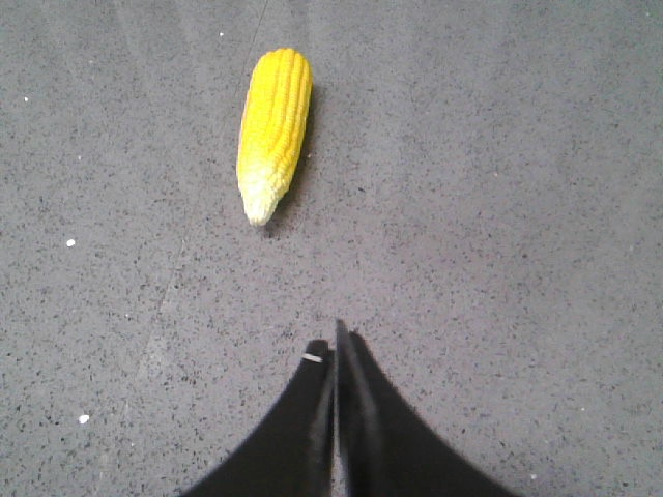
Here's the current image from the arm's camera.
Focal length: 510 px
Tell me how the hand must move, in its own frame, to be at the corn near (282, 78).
Roughly 2 inches left, 2 inches up and 13 inches forward.
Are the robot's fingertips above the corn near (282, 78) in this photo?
No.
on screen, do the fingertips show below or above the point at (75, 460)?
In the 2D image, the fingertips are above the point at (75, 460).
